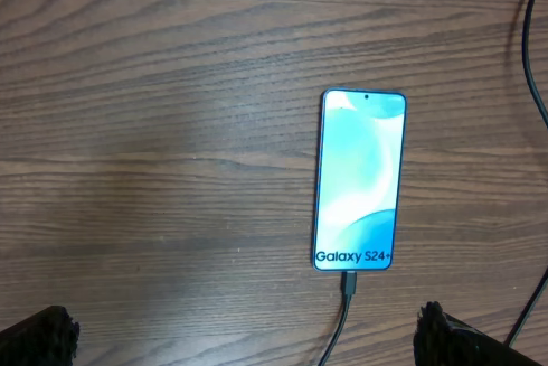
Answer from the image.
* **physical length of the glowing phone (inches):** 6.2
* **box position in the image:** Box not found
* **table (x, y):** (149, 142)
